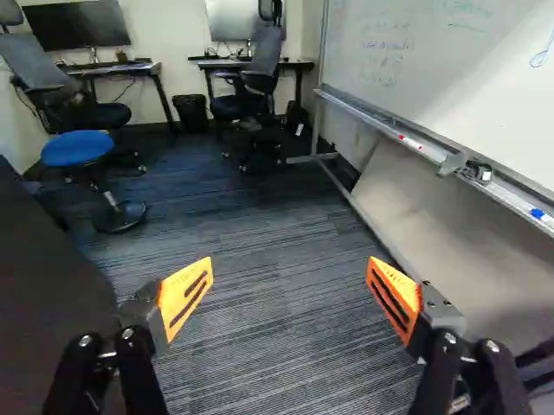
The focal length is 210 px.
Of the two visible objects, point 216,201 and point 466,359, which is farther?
point 216,201

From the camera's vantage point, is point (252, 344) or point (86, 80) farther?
point (86, 80)

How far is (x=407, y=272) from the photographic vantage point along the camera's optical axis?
1.113m

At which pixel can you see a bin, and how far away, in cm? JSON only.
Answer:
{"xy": [191, 110], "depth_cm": 252.9}

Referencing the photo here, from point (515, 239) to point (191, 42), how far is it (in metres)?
3.188

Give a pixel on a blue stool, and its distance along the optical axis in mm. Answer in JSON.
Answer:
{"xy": [78, 149], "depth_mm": 1034}

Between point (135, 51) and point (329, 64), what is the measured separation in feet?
7.364

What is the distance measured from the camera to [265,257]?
123.5 centimetres

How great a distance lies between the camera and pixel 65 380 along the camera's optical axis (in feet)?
0.266

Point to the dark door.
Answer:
(48, 284)

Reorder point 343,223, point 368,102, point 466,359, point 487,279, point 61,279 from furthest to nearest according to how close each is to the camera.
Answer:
point 343,223, point 368,102, point 487,279, point 61,279, point 466,359

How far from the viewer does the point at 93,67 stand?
6.694 feet

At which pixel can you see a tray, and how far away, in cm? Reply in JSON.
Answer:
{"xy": [415, 143], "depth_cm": 83.5}

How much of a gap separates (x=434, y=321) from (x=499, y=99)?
818 mm

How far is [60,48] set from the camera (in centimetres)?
192.3

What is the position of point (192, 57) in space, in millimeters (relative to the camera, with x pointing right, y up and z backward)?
(-1049, 1800, -2320)

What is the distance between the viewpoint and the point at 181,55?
234.7 cm

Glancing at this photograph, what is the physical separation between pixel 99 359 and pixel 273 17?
2.167 metres

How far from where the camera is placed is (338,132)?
2021mm

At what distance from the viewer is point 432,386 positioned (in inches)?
3.26

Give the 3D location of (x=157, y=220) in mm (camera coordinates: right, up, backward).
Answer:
(-899, -33, -1448)
